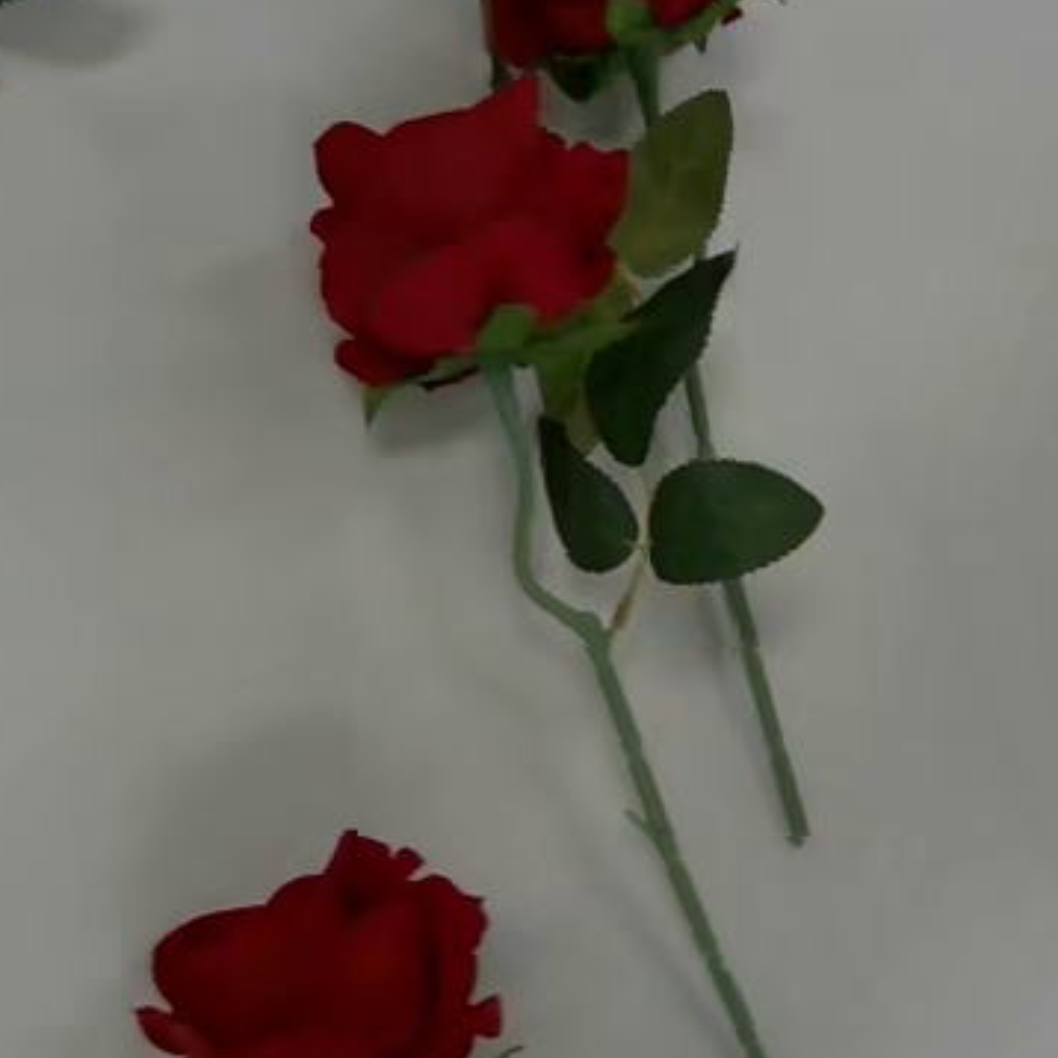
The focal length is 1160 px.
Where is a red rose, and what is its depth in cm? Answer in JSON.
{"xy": [314, 1024], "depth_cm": 24.5}
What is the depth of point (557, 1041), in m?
0.334
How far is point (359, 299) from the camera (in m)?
0.295
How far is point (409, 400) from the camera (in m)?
0.341
